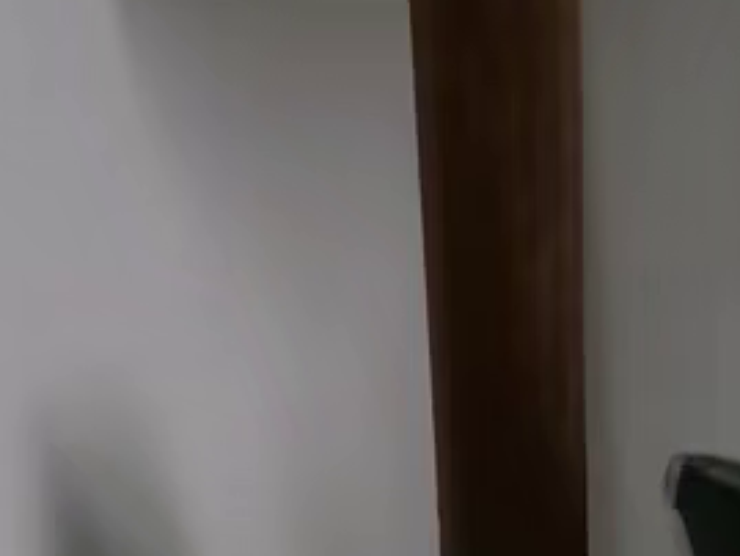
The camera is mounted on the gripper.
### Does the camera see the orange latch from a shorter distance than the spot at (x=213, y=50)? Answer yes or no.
Not in frame

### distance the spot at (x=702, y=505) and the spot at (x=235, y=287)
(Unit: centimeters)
5.1 centimetres

